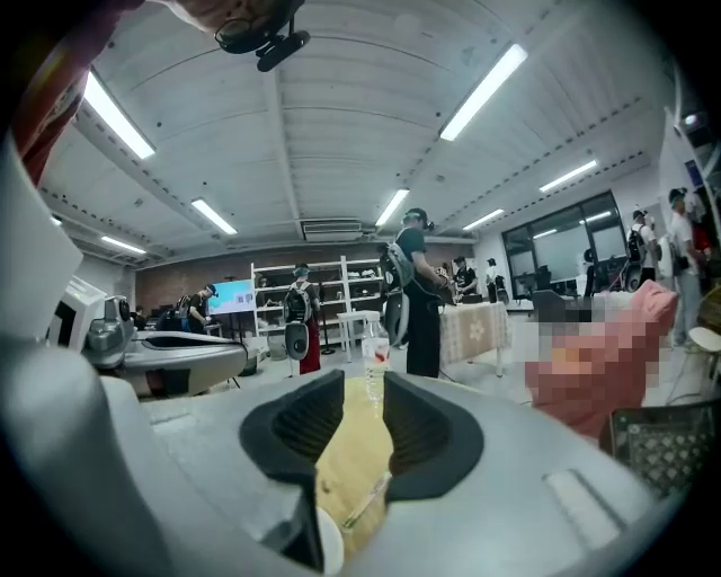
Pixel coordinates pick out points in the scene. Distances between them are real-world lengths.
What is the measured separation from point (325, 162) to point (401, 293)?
2.07 metres

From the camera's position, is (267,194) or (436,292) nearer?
(436,292)

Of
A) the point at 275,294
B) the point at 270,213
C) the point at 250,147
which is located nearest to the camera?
the point at 250,147

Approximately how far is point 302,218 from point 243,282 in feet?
6.28

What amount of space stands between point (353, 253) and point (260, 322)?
2.76 m

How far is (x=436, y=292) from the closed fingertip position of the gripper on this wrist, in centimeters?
129.4

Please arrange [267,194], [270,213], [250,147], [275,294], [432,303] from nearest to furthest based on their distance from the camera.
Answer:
[432,303] < [250,147] < [267,194] < [270,213] < [275,294]

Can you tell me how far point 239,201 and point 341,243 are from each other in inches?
99.82

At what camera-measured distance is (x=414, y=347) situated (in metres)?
1.31

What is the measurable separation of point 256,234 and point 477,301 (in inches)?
175.72

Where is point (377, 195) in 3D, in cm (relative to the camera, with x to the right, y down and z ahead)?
(27.3, -172.6, 292.9)

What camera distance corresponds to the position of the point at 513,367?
1.47 metres

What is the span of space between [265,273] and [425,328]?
3555 mm

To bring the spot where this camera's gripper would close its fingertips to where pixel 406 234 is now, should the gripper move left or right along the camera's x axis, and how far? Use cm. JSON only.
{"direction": "right", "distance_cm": 34.9}

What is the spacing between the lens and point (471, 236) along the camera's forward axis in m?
4.85

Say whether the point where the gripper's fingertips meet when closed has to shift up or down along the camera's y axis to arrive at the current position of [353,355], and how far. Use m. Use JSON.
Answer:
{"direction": "down", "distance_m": 1.200}

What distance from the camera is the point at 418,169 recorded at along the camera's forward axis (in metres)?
2.24

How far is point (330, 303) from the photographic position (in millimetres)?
3625

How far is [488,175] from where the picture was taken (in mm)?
2329

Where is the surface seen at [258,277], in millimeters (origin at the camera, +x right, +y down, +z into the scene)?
(-2312, -231, 3408)

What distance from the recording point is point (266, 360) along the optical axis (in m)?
2.97

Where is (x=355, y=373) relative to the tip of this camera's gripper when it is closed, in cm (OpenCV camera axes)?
(-10.3, 114.9, 213.9)

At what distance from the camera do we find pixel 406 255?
1285 millimetres

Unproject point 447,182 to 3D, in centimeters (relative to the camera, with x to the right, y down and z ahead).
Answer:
(153.3, -193.0, 260.8)

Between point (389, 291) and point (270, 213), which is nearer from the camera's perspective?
point (389, 291)

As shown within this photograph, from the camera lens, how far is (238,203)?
2.36 metres

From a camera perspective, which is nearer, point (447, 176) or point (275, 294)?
point (447, 176)
